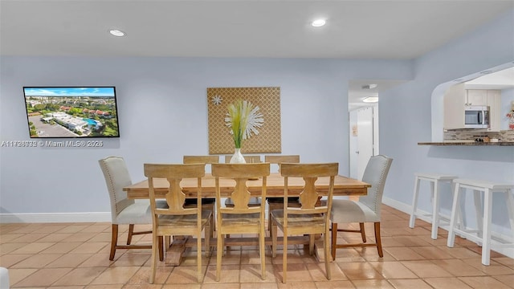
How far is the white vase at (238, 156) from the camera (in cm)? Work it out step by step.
Edges: (229, 162), (246, 162)
Physical size ~ 16.1 cm
Size in pixels = 246 - 229 = 17 px
Focal length ~ 250 px
Distance = focal length * physical size / size in pixels = 250 * 16.1 / 17 = 236.8 cm
